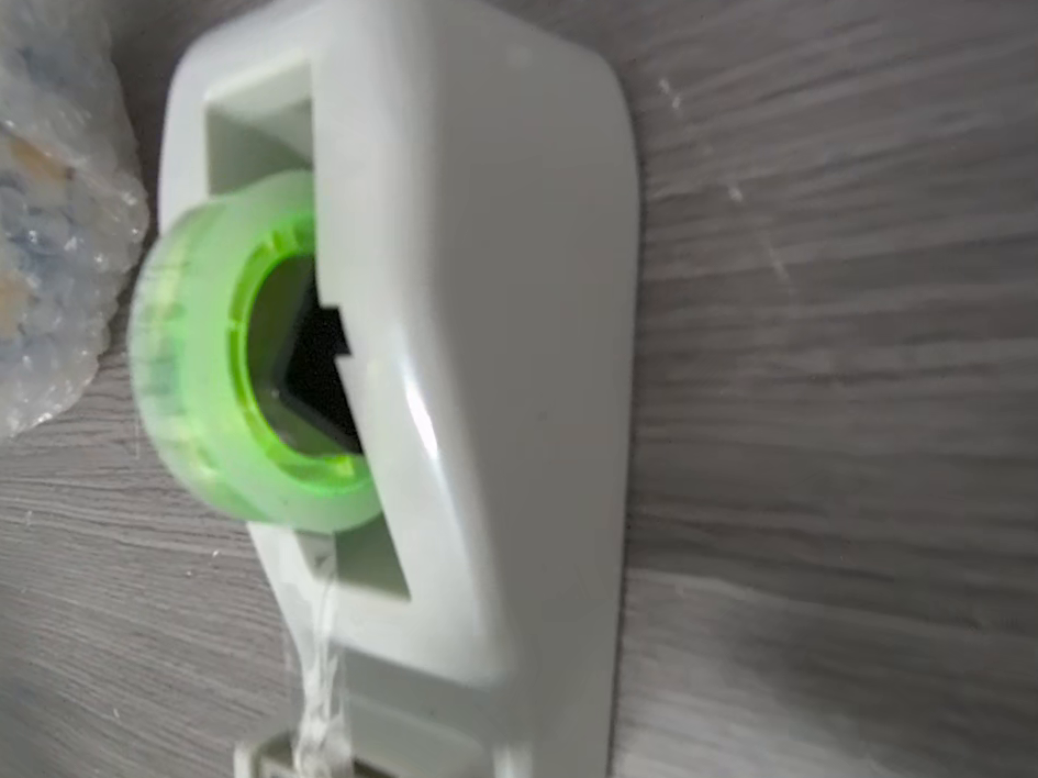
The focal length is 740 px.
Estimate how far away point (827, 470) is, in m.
0.10
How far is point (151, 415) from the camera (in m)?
0.09
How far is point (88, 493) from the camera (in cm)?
24.2
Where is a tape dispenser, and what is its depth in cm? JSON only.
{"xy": [480, 304], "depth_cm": 9.1}
